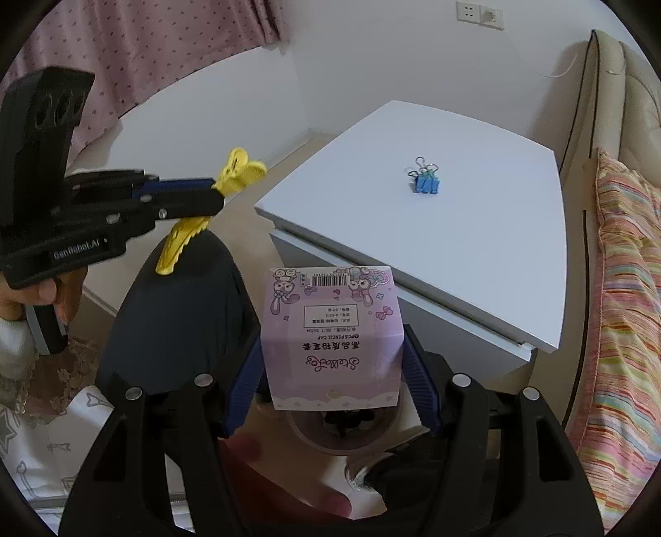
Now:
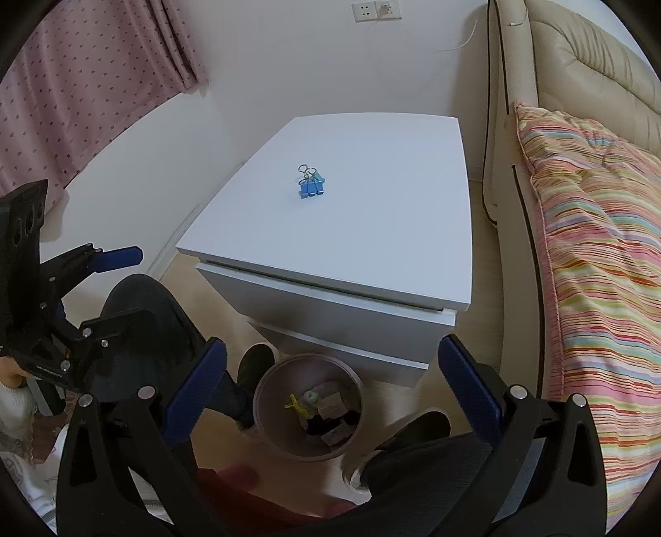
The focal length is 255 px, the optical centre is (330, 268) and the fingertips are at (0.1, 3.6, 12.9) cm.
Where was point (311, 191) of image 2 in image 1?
[425, 188]
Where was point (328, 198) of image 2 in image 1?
[441, 201]
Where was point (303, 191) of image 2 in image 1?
[417, 186]
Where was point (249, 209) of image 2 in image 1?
[349, 187]
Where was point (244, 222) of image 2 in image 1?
[343, 200]
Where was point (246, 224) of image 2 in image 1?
[346, 203]
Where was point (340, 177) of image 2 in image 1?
[452, 181]
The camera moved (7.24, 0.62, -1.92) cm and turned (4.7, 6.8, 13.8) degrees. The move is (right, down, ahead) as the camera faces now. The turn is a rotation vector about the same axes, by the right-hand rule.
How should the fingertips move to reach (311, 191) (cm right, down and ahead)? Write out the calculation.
Match in image 1: (425, 188)
Lens distortion: too large to triangulate
Depth by eye ~ 28.6 cm
Right of the camera ~ -2.2 cm
Down from the camera ~ -8.9 cm
From the fingertips = (right, down, depth) - fingertips = (-2.2, -8.9, 28.6) - (0.1, 3.6, 12.9) = (-2.3, -12.5, 15.7) cm
If I closed now, would that point be between the fingertips? no
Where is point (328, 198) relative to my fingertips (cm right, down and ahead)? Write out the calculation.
Match in image 1: (441, 201)
Lens distortion: too large to triangulate
Depth by eye ~ 28.5 cm
Right of the camera ~ -0.2 cm
Down from the camera ~ -8.0 cm
From the fingertips = (right, down, depth) - fingertips = (-0.2, -8.0, 28.5) - (0.1, 3.6, 12.9) = (-0.3, -11.6, 15.6) cm
If I closed now, would that point be between the fingertips? no
